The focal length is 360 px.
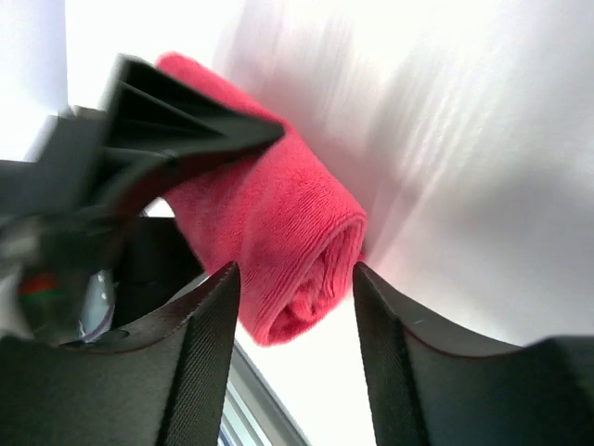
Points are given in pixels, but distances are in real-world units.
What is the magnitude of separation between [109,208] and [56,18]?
0.607m

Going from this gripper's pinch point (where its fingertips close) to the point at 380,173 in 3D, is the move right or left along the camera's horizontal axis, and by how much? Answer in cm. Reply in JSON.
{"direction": "right", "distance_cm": 3.8}

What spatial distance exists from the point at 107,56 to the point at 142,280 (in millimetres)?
363

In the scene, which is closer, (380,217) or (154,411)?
(154,411)

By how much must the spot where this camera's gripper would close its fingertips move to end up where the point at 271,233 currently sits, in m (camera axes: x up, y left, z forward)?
(0.014, 0.011, 0.003)

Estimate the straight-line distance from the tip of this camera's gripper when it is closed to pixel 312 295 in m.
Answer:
0.025

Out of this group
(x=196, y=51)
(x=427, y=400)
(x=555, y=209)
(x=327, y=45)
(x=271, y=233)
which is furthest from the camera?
(x=196, y=51)

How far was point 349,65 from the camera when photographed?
17.2 centimetres

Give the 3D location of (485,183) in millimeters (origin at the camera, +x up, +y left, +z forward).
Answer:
(16, -69, 135)

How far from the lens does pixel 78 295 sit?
13.4 centimetres

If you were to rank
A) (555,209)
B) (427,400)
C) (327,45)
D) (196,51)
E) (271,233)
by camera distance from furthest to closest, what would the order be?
1. (196,51)
2. (327,45)
3. (271,233)
4. (555,209)
5. (427,400)

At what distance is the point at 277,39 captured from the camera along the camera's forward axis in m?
0.206

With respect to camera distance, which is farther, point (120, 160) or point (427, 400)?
point (120, 160)

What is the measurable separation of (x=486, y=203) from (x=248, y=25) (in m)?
0.178

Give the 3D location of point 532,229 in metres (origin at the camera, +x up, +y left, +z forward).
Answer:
(-0.001, -0.081, 0.126)

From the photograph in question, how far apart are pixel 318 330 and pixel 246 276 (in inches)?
2.97

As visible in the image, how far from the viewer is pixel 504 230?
13.3 centimetres

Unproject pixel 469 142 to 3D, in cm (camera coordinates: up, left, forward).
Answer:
(3.2, -6.4, 13.8)

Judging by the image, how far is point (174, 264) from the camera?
199 millimetres

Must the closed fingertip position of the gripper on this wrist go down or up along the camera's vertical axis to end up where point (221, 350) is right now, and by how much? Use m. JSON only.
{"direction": "down", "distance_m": 0.021}

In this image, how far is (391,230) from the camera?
0.169 m

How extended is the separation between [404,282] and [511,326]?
0.047 meters

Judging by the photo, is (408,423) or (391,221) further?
(391,221)

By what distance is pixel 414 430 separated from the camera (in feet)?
0.242

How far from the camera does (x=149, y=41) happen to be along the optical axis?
33.1 centimetres

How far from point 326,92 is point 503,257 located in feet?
0.374

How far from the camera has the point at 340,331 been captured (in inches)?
7.96
